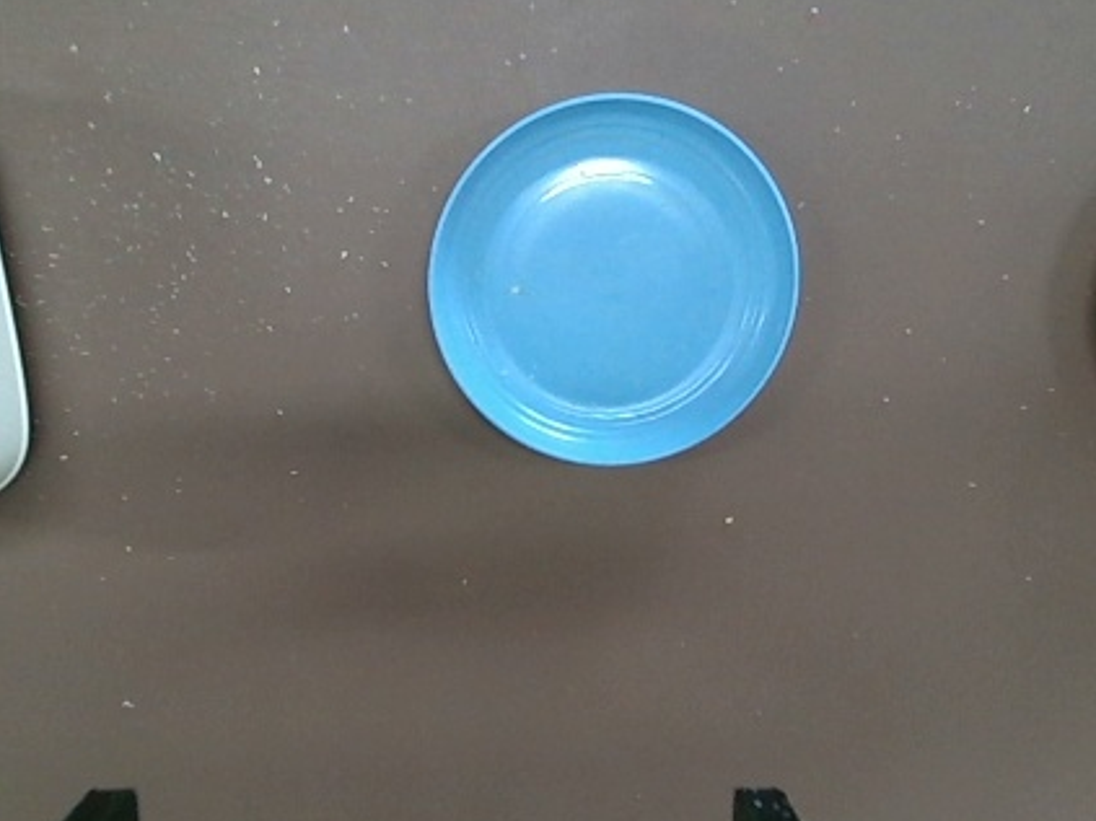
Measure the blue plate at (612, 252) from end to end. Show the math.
True size ≈ 19.8 cm
Edges: (482, 412), (746, 148)
Size in the image = √((746 - 482)² + (412 - 148)²) = 373 px
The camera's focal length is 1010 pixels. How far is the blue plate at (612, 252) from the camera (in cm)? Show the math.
Depth = focal length · true size / size in the image = 1010 · 19.8 / 373 = 53.6 cm
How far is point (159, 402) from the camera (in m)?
0.57
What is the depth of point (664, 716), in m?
0.63
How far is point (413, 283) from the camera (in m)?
0.56
